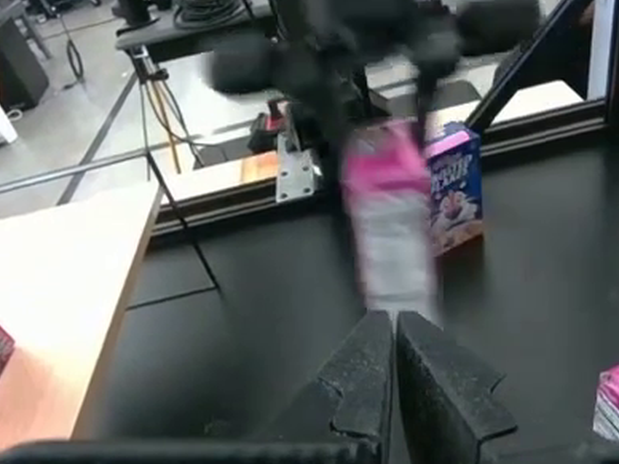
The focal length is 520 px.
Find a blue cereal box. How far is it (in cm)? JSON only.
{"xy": [453, 150], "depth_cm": 48.1}
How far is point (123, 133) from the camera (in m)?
3.06
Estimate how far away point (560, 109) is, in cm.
66.7
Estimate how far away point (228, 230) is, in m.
0.66
